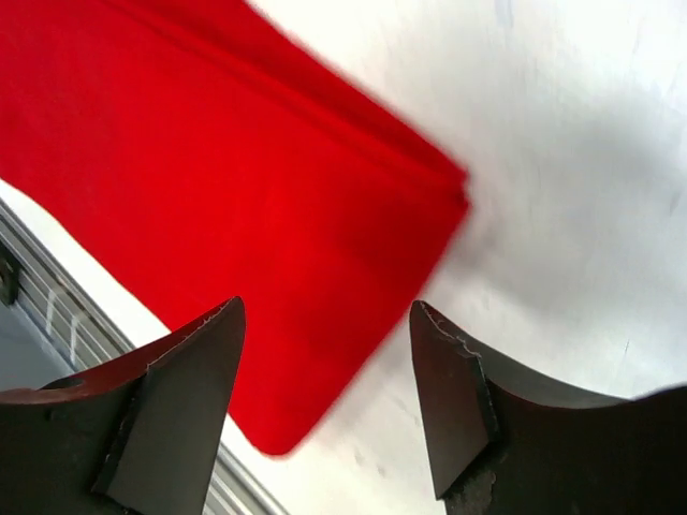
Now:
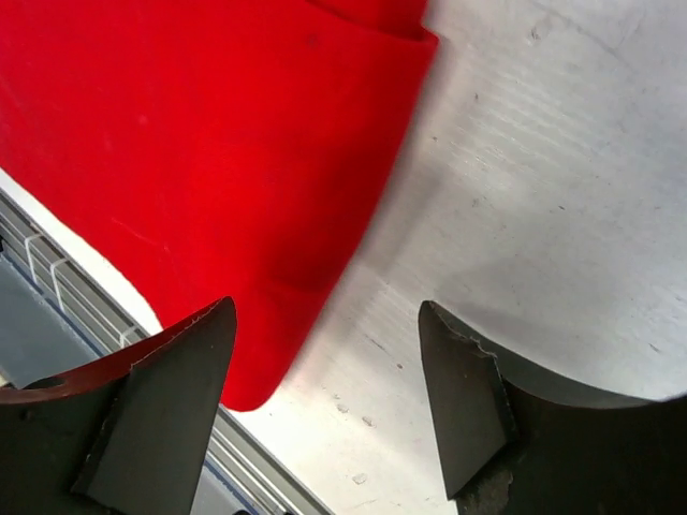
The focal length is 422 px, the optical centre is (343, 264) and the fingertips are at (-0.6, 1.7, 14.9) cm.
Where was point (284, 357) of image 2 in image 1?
[314, 412]
